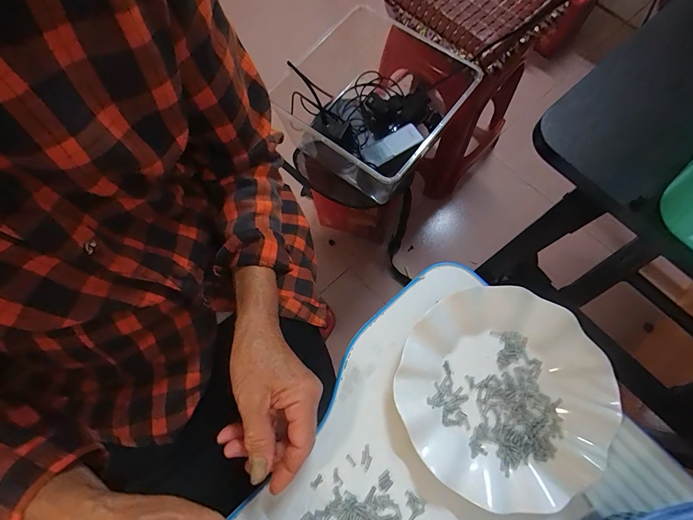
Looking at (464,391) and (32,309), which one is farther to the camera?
(464,391)

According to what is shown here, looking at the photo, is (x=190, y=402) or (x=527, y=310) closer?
(x=527, y=310)

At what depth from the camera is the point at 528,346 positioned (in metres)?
0.336

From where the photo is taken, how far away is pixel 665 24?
528 mm

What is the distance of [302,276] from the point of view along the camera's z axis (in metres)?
0.489

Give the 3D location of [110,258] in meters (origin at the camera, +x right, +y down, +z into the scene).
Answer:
(-0.194, -0.002, 0.289)

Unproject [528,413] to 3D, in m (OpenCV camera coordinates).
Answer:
(0.165, 0.139, 0.317)

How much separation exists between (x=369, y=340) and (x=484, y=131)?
1.053 meters

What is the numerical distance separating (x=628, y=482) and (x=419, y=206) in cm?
87.4

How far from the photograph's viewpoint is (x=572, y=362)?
1.054 ft

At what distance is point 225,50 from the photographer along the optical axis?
11.07 inches

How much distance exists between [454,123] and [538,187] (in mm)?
425

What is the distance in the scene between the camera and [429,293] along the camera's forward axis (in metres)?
0.355

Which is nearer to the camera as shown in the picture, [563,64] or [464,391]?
[464,391]

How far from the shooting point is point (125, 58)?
0.664ft

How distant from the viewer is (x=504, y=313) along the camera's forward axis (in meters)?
0.343

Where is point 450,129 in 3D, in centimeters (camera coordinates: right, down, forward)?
(26.0, -32.7, 87.7)

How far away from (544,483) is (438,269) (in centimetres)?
20.2

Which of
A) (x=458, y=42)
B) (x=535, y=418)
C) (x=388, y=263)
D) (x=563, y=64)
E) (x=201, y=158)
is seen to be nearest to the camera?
(x=535, y=418)

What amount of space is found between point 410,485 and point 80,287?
0.321m

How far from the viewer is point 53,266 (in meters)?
0.263

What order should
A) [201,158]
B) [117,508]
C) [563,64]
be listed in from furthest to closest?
[563,64], [201,158], [117,508]

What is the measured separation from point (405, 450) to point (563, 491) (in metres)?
0.128
